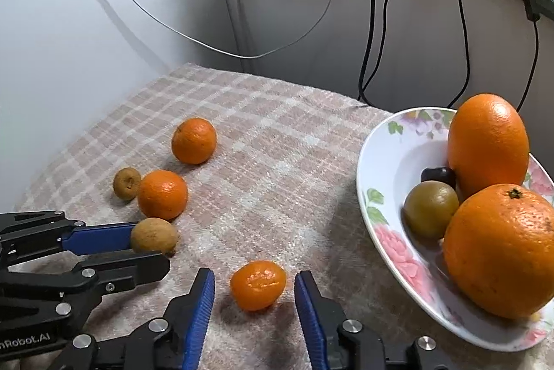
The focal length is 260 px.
- Could you tell me the width of the small orange @ x=258, y=285? (Unit: centimetres) Format: JSON
- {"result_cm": 2.8}
- what is distance of the flowered plate @ x=384, y=215 to the camera
(Unit: centimetres) Format: JSON
- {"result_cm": 11.9}
- how far apart the small orange @ x=258, y=285 and the flowered plate @ x=384, y=215
(Unit: centimetres) Format: JSON
- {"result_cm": 7.2}
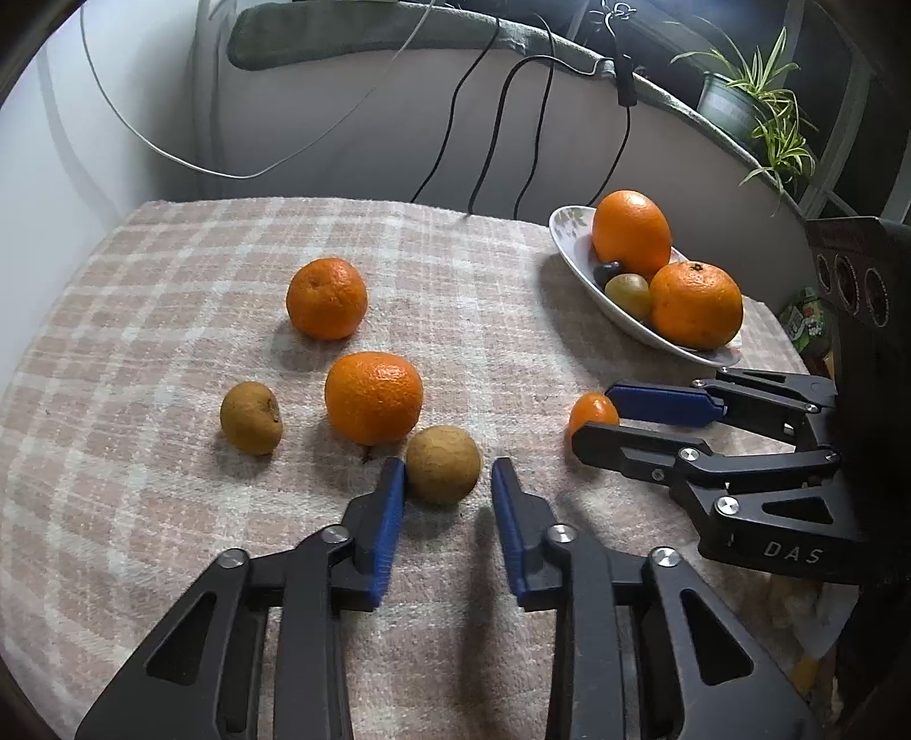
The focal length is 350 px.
- Could you tell me the width of the brown fruit @ x=443, y=464? (Unit: centimetres) Format: JSON
- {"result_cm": 2.6}
- what is distance of the checked cloth @ x=171, y=285 to the camera
(Unit: centimetres) Format: JSON
- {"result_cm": 15.7}
- how far apart the brown fruit @ x=443, y=464 and the checked cloth @ x=171, y=285
(Unit: centimetres) Format: JSON
- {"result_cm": 19.2}
